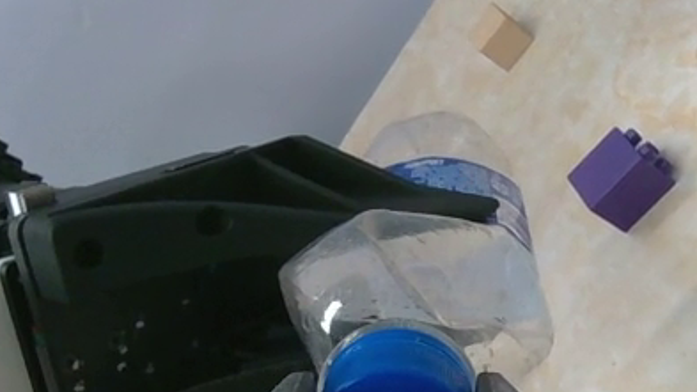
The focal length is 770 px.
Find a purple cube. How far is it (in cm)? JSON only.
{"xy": [623, 177], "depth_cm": 39.4}
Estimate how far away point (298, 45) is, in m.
0.72
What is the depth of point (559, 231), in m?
0.46
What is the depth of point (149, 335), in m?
0.22
